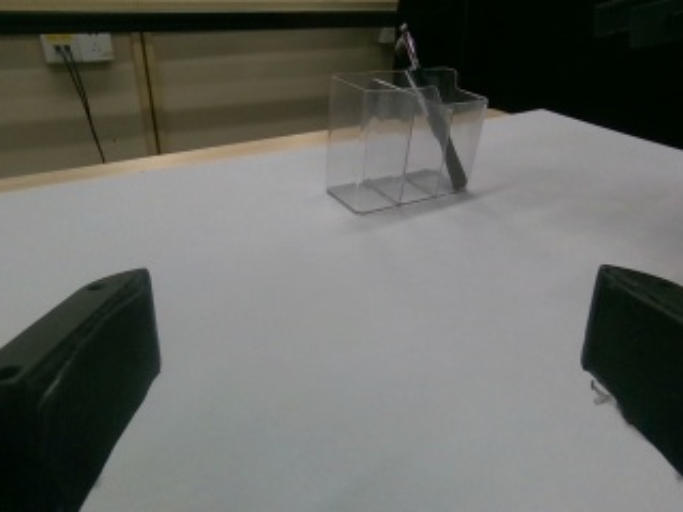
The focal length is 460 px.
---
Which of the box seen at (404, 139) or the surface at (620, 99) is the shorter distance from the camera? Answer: the box seen at (404, 139)
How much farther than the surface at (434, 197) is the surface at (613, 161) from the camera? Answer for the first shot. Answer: 4.6 inches
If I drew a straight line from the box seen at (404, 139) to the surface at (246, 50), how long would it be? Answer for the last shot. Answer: 51.5 inches
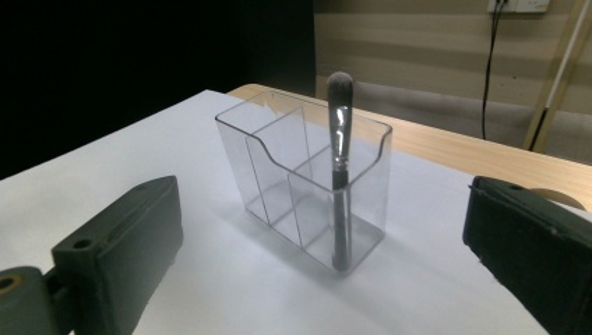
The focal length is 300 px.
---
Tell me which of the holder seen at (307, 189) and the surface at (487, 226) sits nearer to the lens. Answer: the surface at (487, 226)
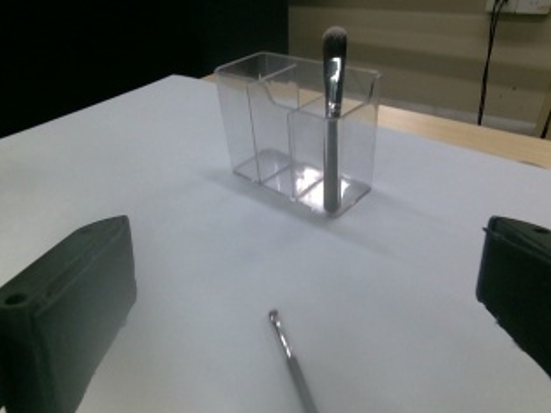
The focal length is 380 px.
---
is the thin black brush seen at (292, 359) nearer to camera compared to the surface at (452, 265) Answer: yes
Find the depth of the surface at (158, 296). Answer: 10.0 inches
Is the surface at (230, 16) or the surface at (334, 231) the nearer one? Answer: the surface at (334, 231)
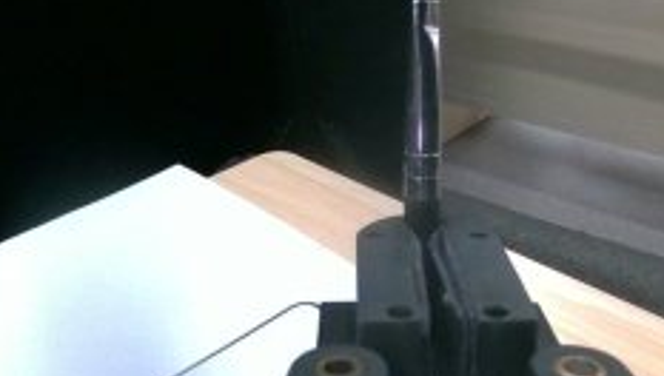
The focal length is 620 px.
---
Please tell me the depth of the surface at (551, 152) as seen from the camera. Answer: 71.6 inches
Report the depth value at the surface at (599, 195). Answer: 62.5 inches
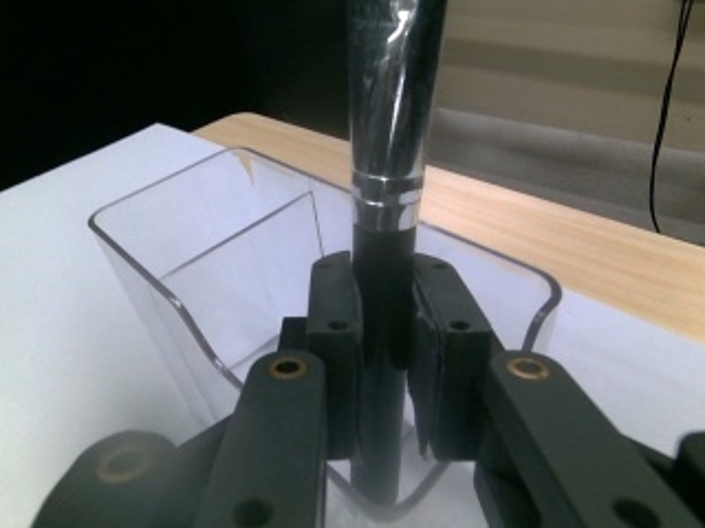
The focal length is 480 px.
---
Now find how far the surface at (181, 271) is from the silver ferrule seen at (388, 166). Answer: 3.1 inches
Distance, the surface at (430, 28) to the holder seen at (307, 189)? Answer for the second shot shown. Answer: 51.0 inches
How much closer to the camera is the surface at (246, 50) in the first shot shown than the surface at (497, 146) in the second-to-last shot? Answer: 16.3 inches
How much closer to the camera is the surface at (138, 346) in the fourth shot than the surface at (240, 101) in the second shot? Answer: 6.7 inches
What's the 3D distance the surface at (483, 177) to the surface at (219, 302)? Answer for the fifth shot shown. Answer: 60.4 inches
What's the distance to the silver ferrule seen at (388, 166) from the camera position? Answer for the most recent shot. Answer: 2.8 inches
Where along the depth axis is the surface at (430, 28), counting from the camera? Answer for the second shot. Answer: 48.0 inches
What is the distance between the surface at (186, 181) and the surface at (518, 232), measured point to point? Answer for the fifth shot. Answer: 8.8 inches
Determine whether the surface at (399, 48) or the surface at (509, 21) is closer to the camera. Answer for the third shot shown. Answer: the surface at (509, 21)
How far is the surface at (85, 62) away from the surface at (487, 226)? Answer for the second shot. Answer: 33.0 inches
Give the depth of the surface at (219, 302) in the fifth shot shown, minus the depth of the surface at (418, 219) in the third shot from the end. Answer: -5.7 inches
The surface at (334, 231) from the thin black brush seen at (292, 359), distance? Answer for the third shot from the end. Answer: 4.4 inches
